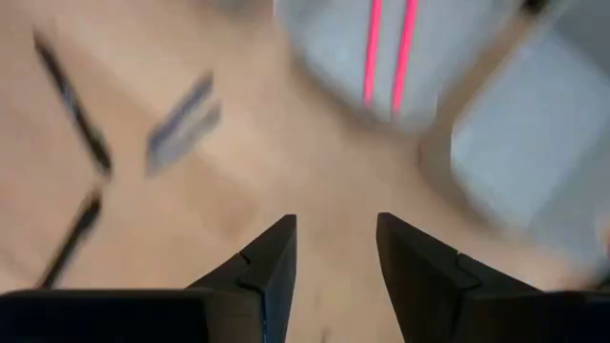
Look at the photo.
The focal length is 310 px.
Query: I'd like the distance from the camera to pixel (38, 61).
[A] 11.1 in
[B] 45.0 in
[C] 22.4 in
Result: [A]
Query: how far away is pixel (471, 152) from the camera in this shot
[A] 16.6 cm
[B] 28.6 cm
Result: [B]
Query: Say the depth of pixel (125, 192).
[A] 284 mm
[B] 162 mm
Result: [A]
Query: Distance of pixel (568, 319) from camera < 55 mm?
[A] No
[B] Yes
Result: [B]
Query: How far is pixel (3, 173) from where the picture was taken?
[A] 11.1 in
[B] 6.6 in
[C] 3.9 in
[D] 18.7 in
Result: [A]
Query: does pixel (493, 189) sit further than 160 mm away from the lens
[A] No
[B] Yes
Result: [B]
